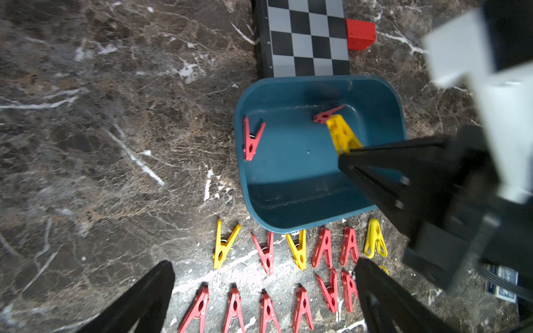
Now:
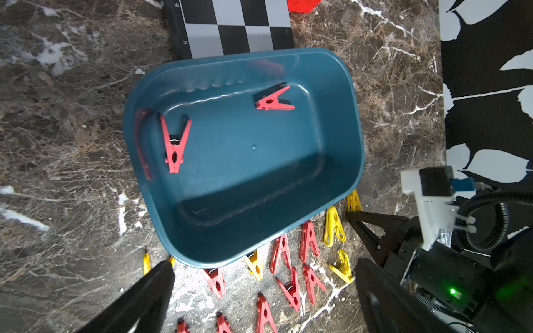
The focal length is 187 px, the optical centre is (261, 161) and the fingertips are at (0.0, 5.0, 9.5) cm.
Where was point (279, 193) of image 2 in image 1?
[325, 194]
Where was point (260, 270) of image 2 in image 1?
[303, 260]
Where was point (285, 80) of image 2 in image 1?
[339, 101]
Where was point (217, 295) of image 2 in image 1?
[266, 272]
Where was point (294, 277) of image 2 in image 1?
[333, 279]
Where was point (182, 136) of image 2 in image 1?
[257, 134]
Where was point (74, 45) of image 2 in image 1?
[199, 66]
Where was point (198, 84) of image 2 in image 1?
[275, 97]
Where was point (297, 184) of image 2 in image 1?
[342, 189]
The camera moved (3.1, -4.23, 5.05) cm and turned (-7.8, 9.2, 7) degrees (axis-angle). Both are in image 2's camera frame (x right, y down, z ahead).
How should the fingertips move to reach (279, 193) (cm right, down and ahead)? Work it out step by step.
Match in image 1: (325, 194)
Lens distortion: small
Without the rotation = (325, 194) rotated by (7.8, -9.2, -7) degrees = (294, 162)
Disparity in y = 162 − 193 = -31 px
Pixels from centre = 162 − 161 = 1 px
Depth = (focal length × move down − pixels from centre × move ahead) ÷ disparity = (187 × (-4.23) − 1 × 5.05) ÷ (-31) = (-791.01 − 5.05) ÷ (-31) = -796.06 ÷ (-31) = 25.7 cm
Right of the camera ≈ 2.4 cm
Down from the camera ≈ 4.0 cm
Offset = (right, down, depth) − fingertips = (2.4, 4.0, 25.7) − (0.0, 5.0, 9.5) = (2.4, -1.0, 16.2) cm
If I closed now, would that point be between the fingertips? no
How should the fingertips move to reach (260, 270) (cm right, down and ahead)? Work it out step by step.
Match in image 1: (303, 260)
Lens distortion: small
Without the rotation = (303, 260) rotated by (7.8, -9.2, -7) degrees = (280, 224)
Disparity in y = 224 − 270 = -46 px
Pixels from centre = 224 − 161 = 63 px
Depth = (focal length × move down − pixels from centre × move ahead) ÷ disparity = (187 × (-4.23) − 63 × 5.05) ÷ (-46) = (-791.01 − 318.15) ÷ (-46) = -1109.16 ÷ (-46) = 24.1 cm
Right of the camera ≈ -0.2 cm
Down from the camera ≈ 13.2 cm
Offset = (right, down, depth) − fingertips = (-0.2, 13.2, 24.1) − (0.0, 5.0, 9.5) = (-0.2, 8.2, 14.6) cm
If I closed now, would that point be between the fingertips? no
